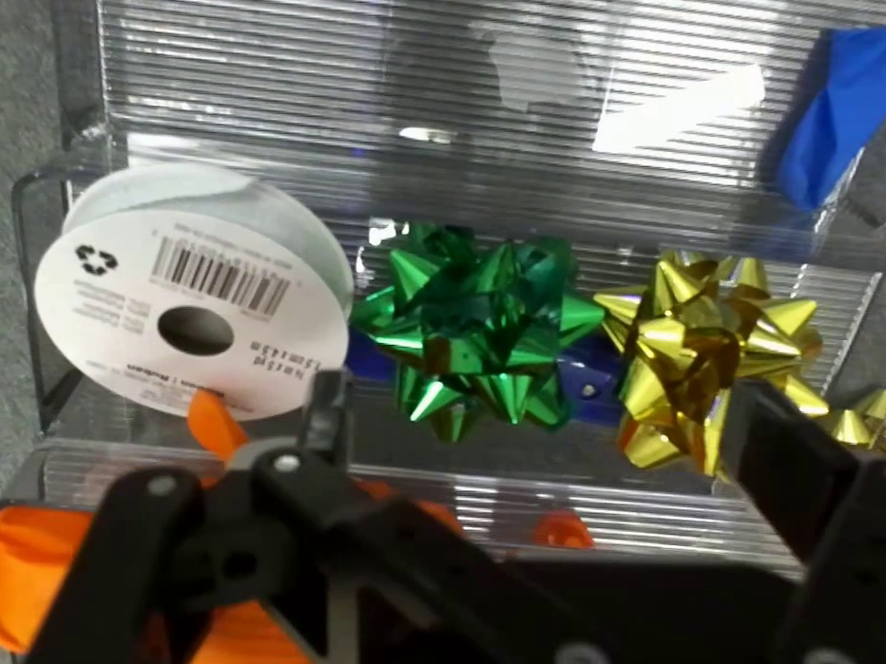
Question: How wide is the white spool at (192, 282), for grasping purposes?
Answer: 0.074 metres

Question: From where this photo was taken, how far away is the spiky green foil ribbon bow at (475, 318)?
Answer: 0.184 metres

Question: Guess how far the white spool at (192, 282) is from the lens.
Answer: 0.170 metres

